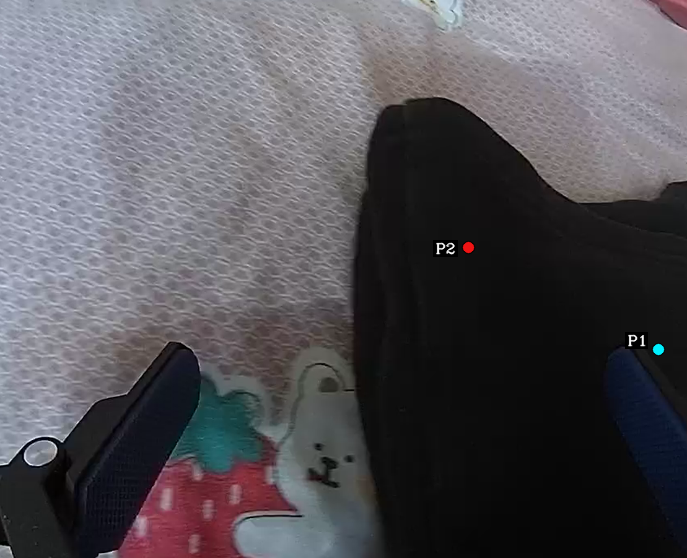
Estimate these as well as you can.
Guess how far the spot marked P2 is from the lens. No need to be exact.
13 cm.

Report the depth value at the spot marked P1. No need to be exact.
14 cm.

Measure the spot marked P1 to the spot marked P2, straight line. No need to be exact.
8 cm.

